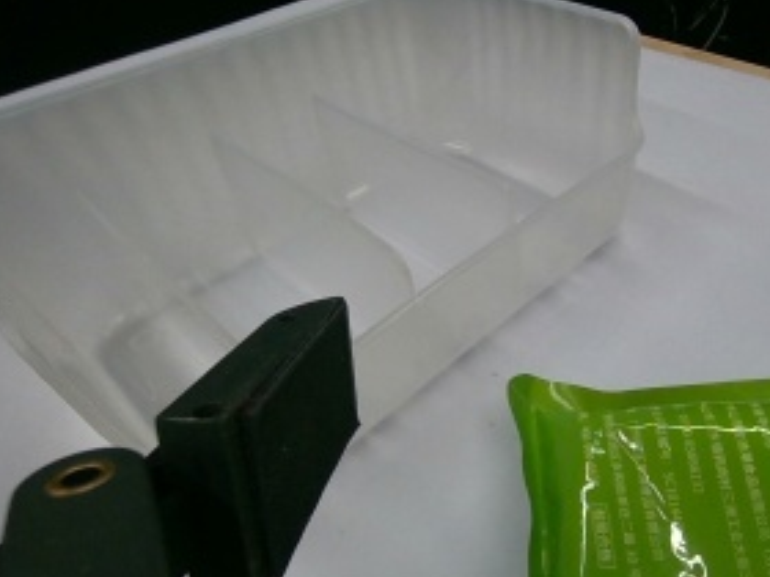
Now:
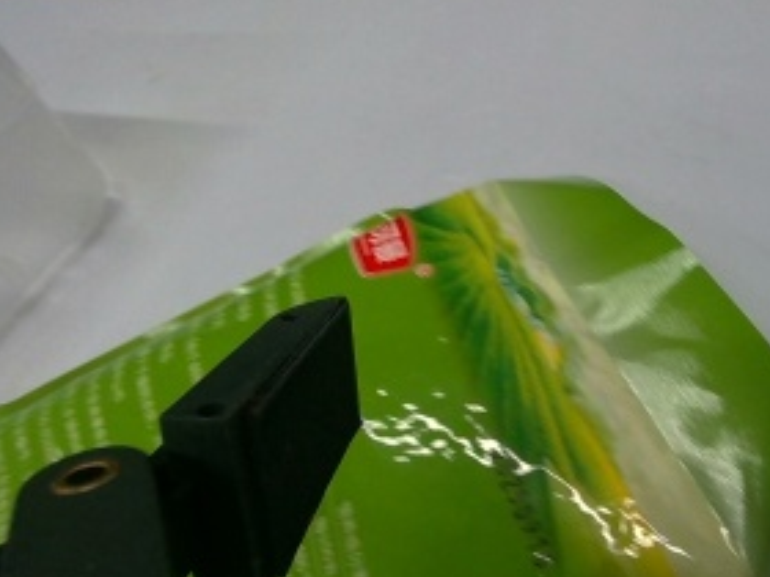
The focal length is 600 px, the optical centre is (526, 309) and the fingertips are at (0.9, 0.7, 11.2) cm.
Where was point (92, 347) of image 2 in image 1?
[618, 361]
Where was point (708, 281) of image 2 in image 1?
out of view
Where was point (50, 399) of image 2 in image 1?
[685, 412]
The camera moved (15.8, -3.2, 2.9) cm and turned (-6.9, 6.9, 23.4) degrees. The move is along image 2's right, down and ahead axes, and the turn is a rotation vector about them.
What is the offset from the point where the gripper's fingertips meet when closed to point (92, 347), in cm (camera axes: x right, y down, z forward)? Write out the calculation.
Match in image 1: (618, 361)
Lens distortion: small
Corrected for the turn = (618, 361) rotated by (6.9, -6.9, -23.4) degrees = (545, 264)
Shift in x = 545 − 92 = 453 px
Pixels from centre = 545 − 526 = 19 px
Depth = (focal length × move right − pixels from centre × move ahead) / shift = (600 × 15.8 − 19 × 2.9) / 453 = (9480 − 55.1) / 453 = 9424.9 / 453 = 20.8 cm
Right of the camera ≈ -15.2 cm
Down from the camera ≈ 1.3 cm
From the fingertips = (right, down, depth) − fingertips = (-15.2, 1.3, 20.8) − (0.9, 0.7, 11.2) = (-16.1, 0.6, 9.6) cm
Between the fingers? no
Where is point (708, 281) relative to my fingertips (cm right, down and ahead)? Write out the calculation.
Match in image 1: out of view, so can't triangulate
Depth ≈ 16.1 cm
Right of the camera = (x − centre x) × depth / focal length = (708 − 526) × 16.1 / 600 = 4.9 cm
Down from the camera = (y − centre y) × depth / focal length = (281 − 309) × 16.1 / 600 = -0.8 cm
From the fingertips = (right, down, depth) − fingertips = (4.9, -0.8, 16.1) − (0.9, 0.7, 11.2) = (4.0, -1.5, 4.9) cm
Between the fingers? no
